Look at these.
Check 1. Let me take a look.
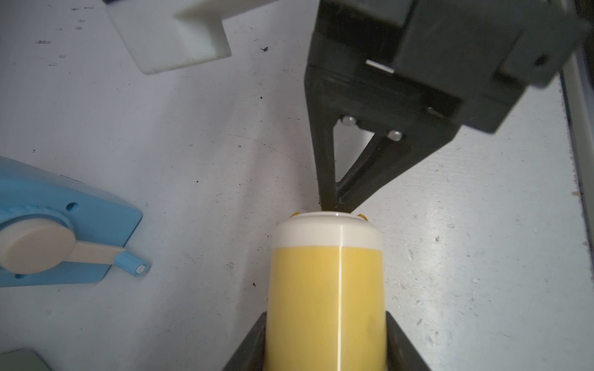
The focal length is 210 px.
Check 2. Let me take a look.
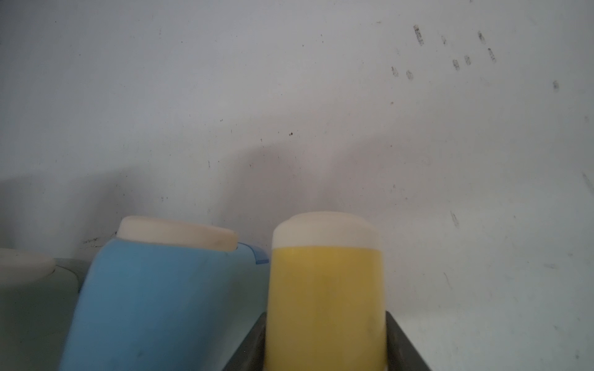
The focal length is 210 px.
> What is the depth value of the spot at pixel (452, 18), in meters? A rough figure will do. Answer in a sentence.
The camera is 0.20 m from the spot at pixel (452, 18).
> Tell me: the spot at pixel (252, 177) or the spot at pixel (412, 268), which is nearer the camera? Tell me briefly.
Looks like the spot at pixel (412, 268).
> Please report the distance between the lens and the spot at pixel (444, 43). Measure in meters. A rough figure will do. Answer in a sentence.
The depth is 0.19 m.
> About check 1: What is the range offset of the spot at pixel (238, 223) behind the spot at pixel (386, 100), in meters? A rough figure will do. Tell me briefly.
0.09 m.
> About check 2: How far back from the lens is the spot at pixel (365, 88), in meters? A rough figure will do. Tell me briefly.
About 0.19 m from the camera.
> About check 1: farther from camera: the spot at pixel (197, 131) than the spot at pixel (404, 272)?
yep
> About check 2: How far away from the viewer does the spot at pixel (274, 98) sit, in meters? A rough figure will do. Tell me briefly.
Estimated at 0.19 m.
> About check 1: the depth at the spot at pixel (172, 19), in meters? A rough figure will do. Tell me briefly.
0.07 m from the camera.
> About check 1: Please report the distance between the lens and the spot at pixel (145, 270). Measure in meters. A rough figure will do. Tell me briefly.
Close to 0.16 m.
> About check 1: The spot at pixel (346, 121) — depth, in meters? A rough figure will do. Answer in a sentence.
It's roughly 0.08 m from the lens.
